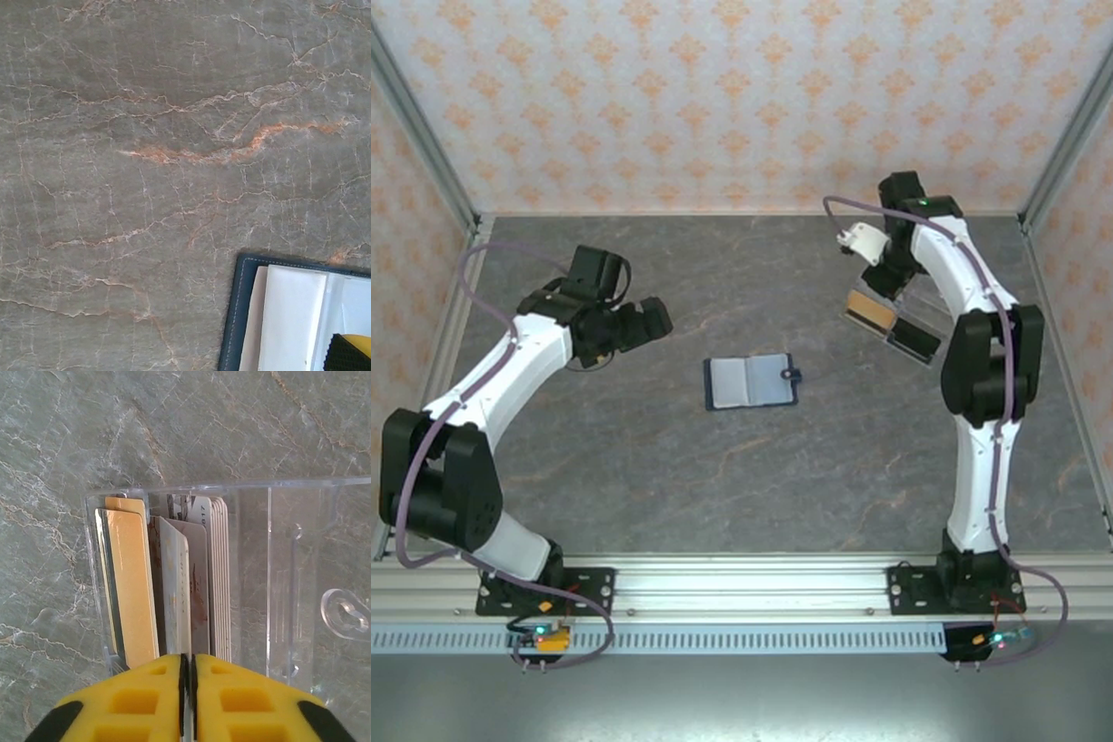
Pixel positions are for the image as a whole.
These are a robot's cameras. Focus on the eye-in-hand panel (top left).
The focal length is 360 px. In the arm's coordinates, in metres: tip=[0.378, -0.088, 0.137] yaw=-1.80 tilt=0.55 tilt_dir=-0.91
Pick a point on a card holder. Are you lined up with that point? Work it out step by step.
Card holder: pixel (233, 336)
Spot straight below the gripper: (78, 271)
Offset right in the image: about 0.103 m
Offset up in the image: about -0.052 m
Image right, in the arm's axes = (cos(yaw), sin(yaw)) = (cos(-1.80), sin(-1.80)) = (-0.227, -0.974)
Image up, in the arm's axes = (-sin(yaw), cos(yaw)) = (0.974, -0.227)
Move = offset right * image right + offset up * image up = 0.103 * (-0.227, -0.974) + (-0.052) * (0.974, -0.227) = (-0.074, -0.089) m
New position = tip + move = (0.378, -0.088) + (-0.074, -0.089) = (0.304, -0.177) m
Distance to move = sqrt((-0.074)^2 + (-0.089)^2) = 0.116 m
Lined up (within 0.02 m)? 0.116 >= 0.02, so no
